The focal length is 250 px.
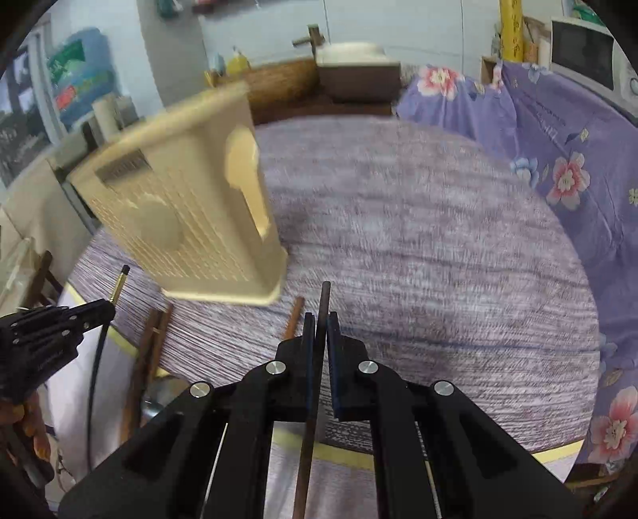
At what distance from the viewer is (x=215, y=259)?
0.157 metres

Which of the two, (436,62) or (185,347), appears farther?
(436,62)

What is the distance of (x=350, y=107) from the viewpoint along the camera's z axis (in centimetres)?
58.5

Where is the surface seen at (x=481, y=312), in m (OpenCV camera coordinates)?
(0.129, 0.044, 0.161)

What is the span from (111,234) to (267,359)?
0.157 m

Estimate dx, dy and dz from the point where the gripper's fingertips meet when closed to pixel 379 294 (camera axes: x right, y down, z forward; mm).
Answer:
(47, -7, 62)

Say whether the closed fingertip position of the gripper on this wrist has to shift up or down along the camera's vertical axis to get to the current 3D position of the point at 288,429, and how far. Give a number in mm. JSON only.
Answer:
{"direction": "down", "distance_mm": 76}

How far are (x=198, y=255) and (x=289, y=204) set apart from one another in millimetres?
154

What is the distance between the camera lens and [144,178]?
10.2 centimetres

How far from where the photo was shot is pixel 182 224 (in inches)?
5.11

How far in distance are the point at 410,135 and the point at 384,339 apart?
0.371 meters

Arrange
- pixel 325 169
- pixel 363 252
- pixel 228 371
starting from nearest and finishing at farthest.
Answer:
pixel 228 371
pixel 363 252
pixel 325 169

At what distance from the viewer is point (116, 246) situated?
0.968ft

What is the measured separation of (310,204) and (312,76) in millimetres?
623

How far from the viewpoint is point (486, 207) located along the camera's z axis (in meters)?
0.239

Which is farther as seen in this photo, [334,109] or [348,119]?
[334,109]

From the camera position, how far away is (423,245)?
21.7cm

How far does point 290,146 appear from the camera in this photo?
0.403 m

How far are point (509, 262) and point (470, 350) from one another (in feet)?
0.342

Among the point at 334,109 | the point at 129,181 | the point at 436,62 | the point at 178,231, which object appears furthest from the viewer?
the point at 436,62

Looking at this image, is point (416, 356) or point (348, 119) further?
point (348, 119)

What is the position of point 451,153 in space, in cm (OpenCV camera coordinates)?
(20.9, -16.5, 32.4)

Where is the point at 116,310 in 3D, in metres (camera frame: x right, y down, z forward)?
(-0.240, 0.063, 0.211)

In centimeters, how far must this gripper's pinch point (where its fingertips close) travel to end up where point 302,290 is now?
7.7

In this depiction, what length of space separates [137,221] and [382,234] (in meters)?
0.209

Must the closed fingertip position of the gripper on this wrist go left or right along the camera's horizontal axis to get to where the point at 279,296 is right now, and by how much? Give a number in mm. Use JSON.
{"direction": "left", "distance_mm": 35}

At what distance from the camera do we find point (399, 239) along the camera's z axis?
0.226 m
